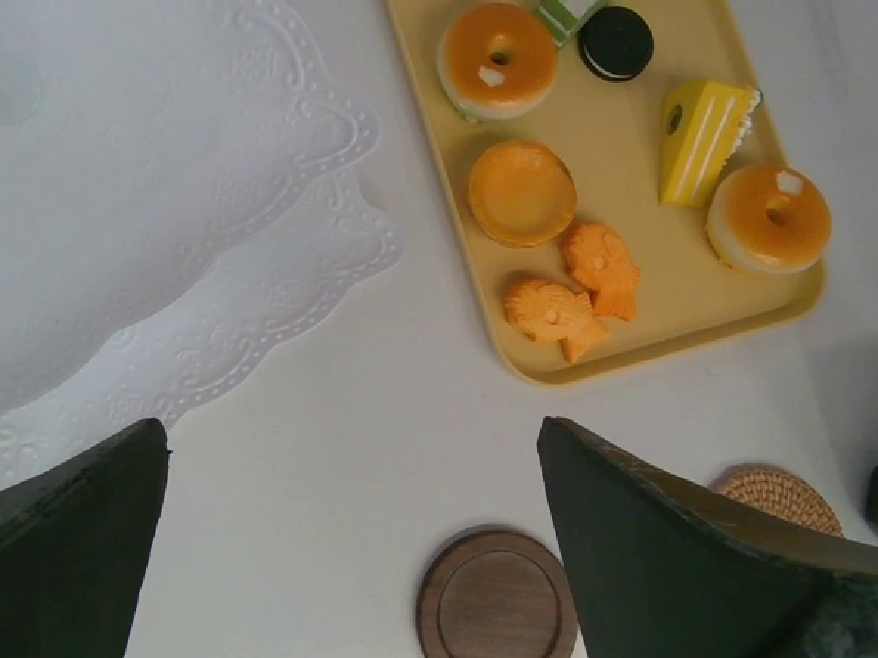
[request] How long do you think the yellow cake wedge is, in cm? Number only.
[reply] 7.2
[request] Find the real distance, not the image one, between the ridged orange tart near x=520, y=192 and the ringed orange round near x=772, y=216. Use cm. Number only.
[reply] 15.9
[request] The ridged orange tart — how wide is it in reality, in cm? Number only.
[reply] 6.3
[request] between the black sandwich round near x=617, y=42 and the white stand which is further from camera
[reply] black sandwich round
[request] How far does the woven coaster near x=776, y=496 sit from the black sandwich round near x=617, y=42, in cm? Number only.
[reply] 29.7
